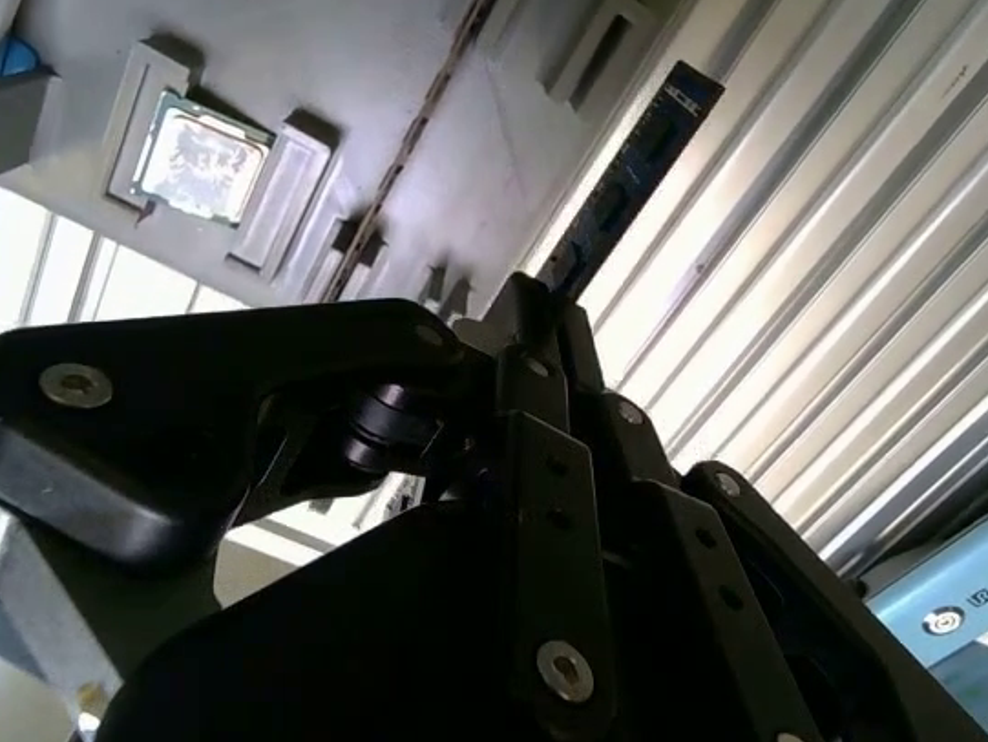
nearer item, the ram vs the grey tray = ram
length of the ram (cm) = 5.0
